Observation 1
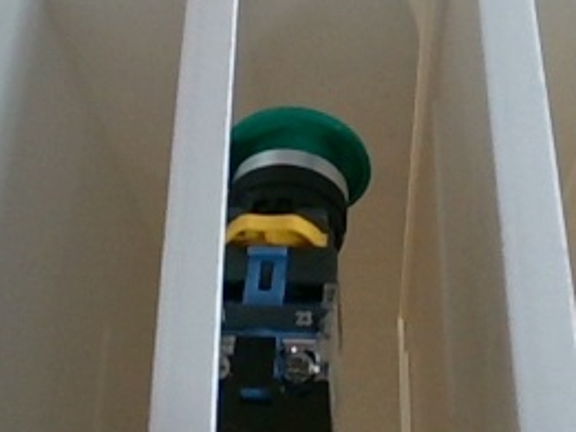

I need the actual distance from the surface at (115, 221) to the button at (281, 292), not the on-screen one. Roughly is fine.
Looks like 175 mm.
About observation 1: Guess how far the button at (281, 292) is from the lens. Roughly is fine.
About 170 mm from the camera.
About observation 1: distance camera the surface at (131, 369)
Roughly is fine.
I'd say 333 mm.
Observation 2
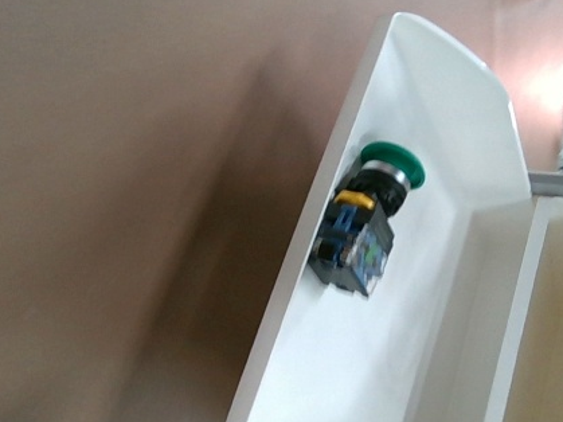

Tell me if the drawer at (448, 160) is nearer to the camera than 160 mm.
No.
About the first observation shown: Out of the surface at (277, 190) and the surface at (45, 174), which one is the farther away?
The farther one is the surface at (45, 174).
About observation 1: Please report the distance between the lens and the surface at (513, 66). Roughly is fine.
Approximately 183 mm.
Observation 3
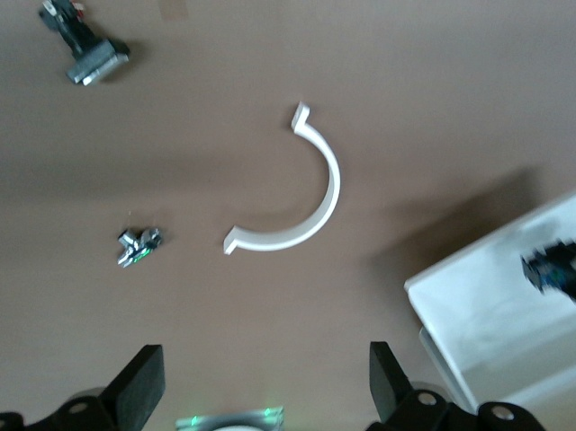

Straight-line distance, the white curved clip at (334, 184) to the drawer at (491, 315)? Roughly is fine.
Roughly 311 mm in a straight line.
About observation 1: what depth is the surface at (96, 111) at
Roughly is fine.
Approximately 307 mm.
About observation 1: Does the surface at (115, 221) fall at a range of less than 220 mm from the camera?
No.
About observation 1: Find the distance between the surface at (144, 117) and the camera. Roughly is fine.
313 mm or so.
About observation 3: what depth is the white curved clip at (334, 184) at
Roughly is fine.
Looks like 401 mm.
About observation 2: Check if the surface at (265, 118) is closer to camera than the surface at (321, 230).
No.
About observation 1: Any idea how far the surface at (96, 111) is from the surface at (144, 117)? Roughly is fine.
Best guess: 18 mm.
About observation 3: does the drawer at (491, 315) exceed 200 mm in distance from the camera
Yes.
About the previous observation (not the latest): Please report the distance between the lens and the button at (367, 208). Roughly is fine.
Depth: 279 mm.
